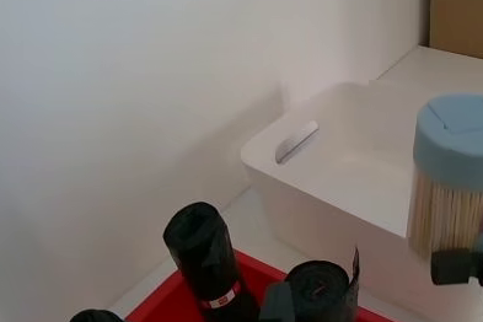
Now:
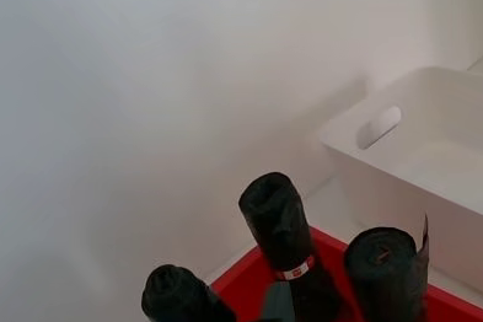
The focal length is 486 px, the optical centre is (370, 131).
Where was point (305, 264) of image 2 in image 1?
[231, 292]
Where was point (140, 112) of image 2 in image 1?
[43, 138]
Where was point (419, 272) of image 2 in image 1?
[352, 303]
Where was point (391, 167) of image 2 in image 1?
[308, 181]
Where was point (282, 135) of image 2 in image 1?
[197, 153]
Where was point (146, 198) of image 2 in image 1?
[50, 228]
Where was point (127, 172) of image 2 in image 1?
[27, 203]
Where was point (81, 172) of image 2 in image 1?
out of view
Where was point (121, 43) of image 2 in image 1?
[21, 65]
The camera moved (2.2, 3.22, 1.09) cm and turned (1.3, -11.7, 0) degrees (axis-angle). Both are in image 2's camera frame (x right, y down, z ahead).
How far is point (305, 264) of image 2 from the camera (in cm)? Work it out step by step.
Match in image 1: (231, 292)
Lens distortion: small
With the camera's turn undone = (231, 292) rotated by (-1.3, 11.7, 0) degrees = (333, 298)
Disparity in y = 298 − 264 = 34 px
Pixels from centre = 298 − 131 = 167 px
Depth = (focal length × move down − pixels from centre × move ahead) / disparity = (486 × 3.22 − 167 × 1.09) / 34 = (1564.92 − 182.03) / 34 = 1382.89 / 34 = 40.7 cm
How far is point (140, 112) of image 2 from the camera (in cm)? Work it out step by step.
Match in image 1: (43, 138)
Lens distortion: small
With the camera's turn undone = (43, 138) rotated by (-1.3, 11.7, 0) degrees = (171, 148)
Disparity in y = 148 − 112 = 36 px
Pixels from centre = 148 − 131 = 17 px
Depth = (focal length × move down − pixels from centre × move ahead) / disparity = (486 × 3.22 − 17 × 1.09) / 36 = (1564.92 − 18.53) / 36 = 1546.39 / 36 = 43.0 cm
